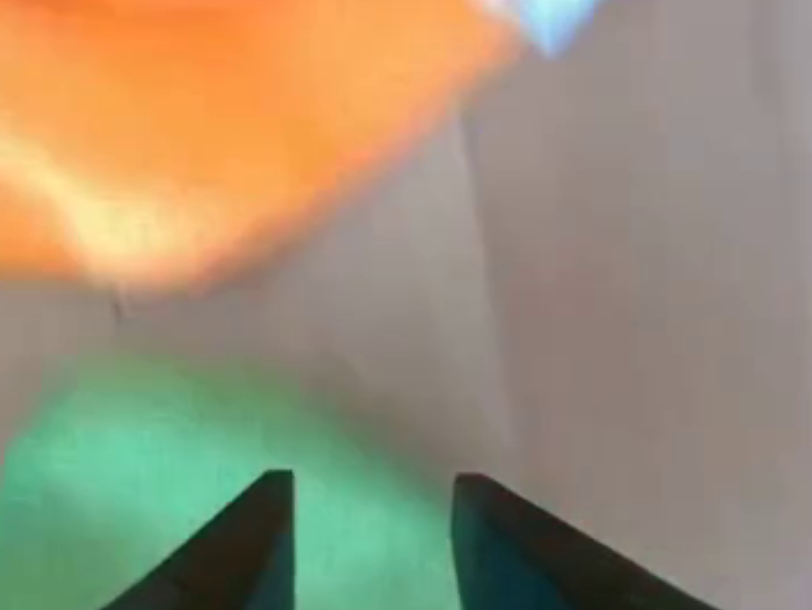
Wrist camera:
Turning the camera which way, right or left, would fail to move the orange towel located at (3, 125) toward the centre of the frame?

right

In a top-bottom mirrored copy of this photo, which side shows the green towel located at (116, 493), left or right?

left

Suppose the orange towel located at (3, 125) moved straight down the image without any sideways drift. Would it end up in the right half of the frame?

no

